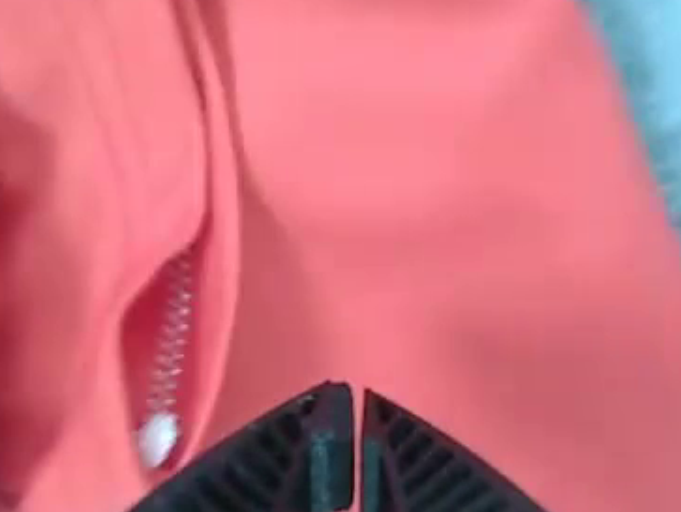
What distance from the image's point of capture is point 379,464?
11.5 centimetres

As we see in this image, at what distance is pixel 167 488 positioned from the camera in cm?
10.5

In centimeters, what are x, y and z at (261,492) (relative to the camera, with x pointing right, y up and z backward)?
(-1.0, -3.0, -10.6)

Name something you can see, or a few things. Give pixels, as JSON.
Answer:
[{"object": "red shirt", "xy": [413, 160]}]

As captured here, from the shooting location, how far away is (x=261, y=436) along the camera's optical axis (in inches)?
4.59

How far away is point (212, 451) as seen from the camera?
11.3 centimetres

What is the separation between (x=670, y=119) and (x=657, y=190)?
12mm

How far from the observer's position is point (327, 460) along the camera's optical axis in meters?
0.117

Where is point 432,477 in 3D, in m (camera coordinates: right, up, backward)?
(0.012, -0.029, -0.109)

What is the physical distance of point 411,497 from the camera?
10.5 cm

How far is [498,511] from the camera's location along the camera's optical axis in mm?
101

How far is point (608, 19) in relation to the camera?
0.137 metres
